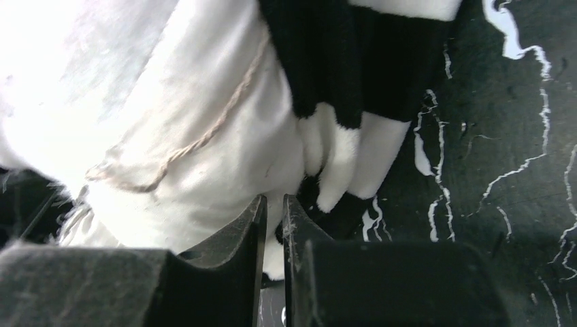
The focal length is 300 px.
Input: Find the distance between the point at (x=338, y=164) and the camera. No need to be exact.
Output: ~0.17 meters
Input: What distance separates the point at (x=507, y=206) from the camera? No need to be exact.
Output: ~0.14 meters
Input: Need to know if the point at (x=520, y=82) is further from the camera than the point at (x=442, y=154).
Output: No
Input: Does the point at (x=345, y=28) appear deeper in the image than the point at (x=395, y=199)?
Output: No
Input: Give an estimate of the distance between the point at (x=338, y=164) and the point at (x=442, y=154). No need to be exact.
Output: ~0.06 meters
Input: Could you work out the distance between the point at (x=520, y=82) and the point at (x=449, y=40)? No need to be exact.
Output: ~0.05 meters
Input: Quick one: depth of the point at (x=449, y=40)? No need to be exact.
Output: ~0.17 meters
